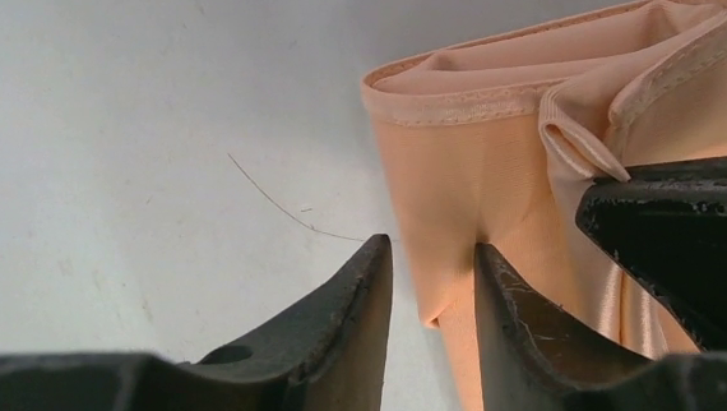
The point at (277, 143) is at a depth of seventeen centimetres.
From the camera's viewpoint, the closer of the point at (513, 93) and the point at (242, 349) is the point at (242, 349).
In this image, the depth of the point at (348, 269) is roughly twelve centimetres.
The point at (103, 340) sits twenty-three centimetres from the camera.
From the viewpoint of this photo, the point at (106, 110) is nineteen centimetres away.
From the lens, the point at (643, 299) is about twelve centimetres away.
